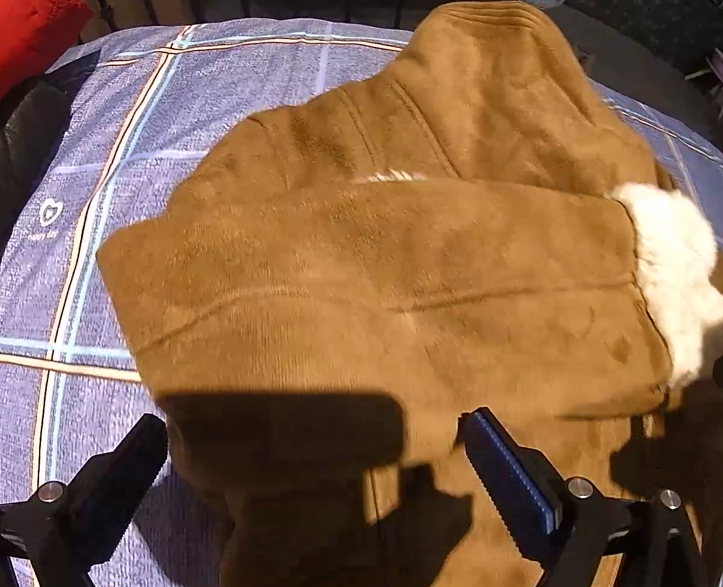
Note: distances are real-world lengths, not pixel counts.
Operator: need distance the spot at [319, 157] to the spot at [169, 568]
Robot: About 0.275 m, straight-line.
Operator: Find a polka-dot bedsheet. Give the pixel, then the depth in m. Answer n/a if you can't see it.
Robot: n/a
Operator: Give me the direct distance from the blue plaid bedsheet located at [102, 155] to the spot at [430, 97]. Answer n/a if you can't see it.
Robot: My estimate is 0.270 m.
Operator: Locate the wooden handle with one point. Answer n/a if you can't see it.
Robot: n/a
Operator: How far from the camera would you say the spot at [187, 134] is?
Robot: Maybe 0.254 m.
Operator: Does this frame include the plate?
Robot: no
